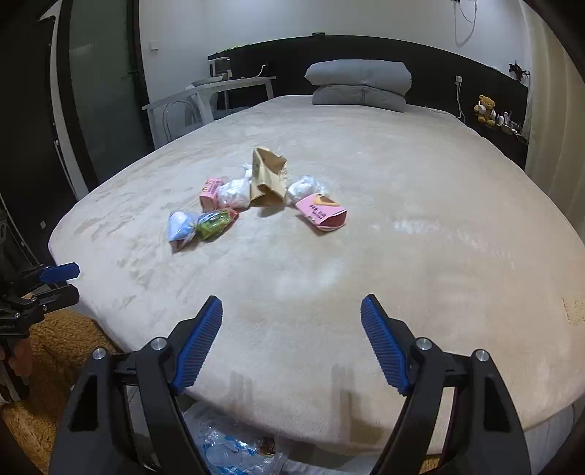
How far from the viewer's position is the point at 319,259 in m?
0.24

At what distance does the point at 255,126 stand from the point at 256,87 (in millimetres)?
1335

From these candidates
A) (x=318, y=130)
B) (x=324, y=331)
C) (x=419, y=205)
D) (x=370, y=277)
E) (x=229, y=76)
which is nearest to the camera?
(x=324, y=331)

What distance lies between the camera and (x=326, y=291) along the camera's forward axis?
8.15 inches

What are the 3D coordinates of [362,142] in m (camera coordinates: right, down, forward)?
(0.192, -0.261, 0.527)

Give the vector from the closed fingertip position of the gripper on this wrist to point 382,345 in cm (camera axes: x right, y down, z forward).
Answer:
(3.8, 0.7, -4.8)

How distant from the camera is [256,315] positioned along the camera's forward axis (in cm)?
20.1

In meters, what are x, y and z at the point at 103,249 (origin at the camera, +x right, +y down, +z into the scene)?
(-0.319, 0.013, 0.287)

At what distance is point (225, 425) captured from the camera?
6.29 inches

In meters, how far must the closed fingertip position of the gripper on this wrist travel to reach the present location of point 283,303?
0.08

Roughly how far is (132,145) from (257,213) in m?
1.55

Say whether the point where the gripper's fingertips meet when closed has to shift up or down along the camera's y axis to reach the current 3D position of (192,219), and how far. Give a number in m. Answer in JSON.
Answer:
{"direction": "up", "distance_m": 0.066}

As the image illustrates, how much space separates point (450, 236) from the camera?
244 millimetres

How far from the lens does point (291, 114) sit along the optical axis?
3.105 ft

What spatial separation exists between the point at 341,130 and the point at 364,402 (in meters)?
0.69

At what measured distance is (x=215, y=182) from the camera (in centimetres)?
36.1

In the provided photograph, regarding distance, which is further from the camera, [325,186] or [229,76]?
[229,76]

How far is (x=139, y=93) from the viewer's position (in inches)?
42.73

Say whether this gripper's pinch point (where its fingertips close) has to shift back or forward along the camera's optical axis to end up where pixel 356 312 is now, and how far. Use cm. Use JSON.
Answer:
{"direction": "forward", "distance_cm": 5.9}

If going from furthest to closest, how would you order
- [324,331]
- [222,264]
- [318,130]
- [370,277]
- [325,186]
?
[318,130] → [325,186] → [222,264] → [370,277] → [324,331]

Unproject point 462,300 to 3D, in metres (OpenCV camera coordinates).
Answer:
(0.178, 0.061, 0.175)

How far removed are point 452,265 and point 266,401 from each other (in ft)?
0.79

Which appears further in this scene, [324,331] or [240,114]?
[240,114]

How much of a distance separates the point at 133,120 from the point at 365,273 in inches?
69.56

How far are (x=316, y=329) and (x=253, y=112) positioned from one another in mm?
1244

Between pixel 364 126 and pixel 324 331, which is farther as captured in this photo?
pixel 364 126

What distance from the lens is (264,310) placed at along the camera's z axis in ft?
0.67
